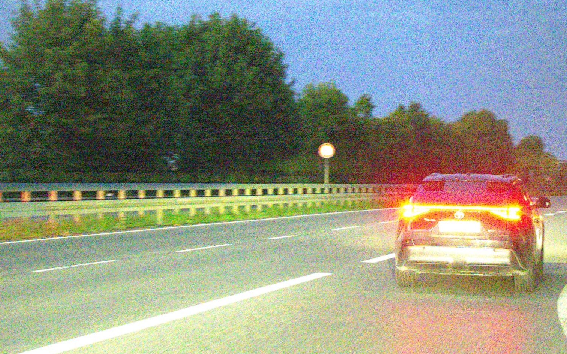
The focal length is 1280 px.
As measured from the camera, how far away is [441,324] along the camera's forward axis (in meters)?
13.0

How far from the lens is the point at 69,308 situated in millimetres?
13510

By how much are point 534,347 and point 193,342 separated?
3.05m

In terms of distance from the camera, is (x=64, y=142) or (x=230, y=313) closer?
(x=230, y=313)

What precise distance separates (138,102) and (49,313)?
59.6m

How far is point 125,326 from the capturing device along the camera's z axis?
39.9ft

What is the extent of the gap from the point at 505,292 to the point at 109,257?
6.76 metres

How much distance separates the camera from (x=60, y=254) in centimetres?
2113

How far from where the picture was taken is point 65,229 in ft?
93.3

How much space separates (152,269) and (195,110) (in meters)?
61.0

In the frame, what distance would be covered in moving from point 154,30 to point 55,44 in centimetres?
880

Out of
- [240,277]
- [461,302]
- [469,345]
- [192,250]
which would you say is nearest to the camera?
[469,345]

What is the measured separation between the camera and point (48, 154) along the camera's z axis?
2698 inches

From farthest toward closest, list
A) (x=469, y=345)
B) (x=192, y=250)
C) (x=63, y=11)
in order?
(x=63, y=11) → (x=192, y=250) → (x=469, y=345)

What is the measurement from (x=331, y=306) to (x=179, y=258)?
680 cm

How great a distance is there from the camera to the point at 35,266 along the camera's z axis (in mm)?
18432

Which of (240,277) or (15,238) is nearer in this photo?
(240,277)

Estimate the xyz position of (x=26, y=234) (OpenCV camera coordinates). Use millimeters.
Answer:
(-5308, 1175, 26515)

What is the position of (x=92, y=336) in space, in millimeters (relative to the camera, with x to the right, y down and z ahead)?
(-1693, 1404, 11382)

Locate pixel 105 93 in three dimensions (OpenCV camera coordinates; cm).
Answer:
(-968, -450, 6985)

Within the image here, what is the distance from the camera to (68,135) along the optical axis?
229 feet

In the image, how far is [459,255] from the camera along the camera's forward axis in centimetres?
1626

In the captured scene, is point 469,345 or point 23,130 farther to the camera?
point 23,130
